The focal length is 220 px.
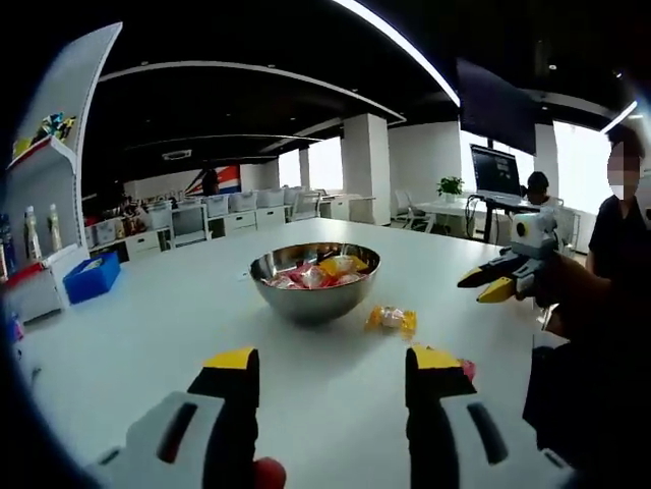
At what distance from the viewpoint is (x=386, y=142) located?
434.4 centimetres

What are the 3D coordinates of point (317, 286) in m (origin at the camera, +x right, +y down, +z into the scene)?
(-0.022, 0.058, 0.320)

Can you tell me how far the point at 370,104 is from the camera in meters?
3.59

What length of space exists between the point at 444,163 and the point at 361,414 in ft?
16.43

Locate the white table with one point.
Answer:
[154,345]

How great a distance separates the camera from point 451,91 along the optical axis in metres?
2.30

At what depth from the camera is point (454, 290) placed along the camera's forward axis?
0.38 m

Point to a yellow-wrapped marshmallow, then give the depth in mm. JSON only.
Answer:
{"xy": [392, 320], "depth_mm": 286}

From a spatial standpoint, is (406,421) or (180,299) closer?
(406,421)

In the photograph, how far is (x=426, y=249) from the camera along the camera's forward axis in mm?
653

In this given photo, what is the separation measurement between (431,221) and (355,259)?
2154 mm

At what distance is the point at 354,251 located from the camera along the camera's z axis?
1.283ft

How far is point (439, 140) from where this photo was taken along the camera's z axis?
394.8 cm

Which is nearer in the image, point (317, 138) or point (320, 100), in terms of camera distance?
point (320, 100)

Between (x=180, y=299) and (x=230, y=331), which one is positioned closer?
(x=230, y=331)

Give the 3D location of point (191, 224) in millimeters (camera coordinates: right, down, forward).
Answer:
(-1488, -250, 1911)

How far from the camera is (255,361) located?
9.5cm

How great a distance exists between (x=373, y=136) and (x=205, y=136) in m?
3.84

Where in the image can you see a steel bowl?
(313, 285)

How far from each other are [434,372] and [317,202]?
299.0cm
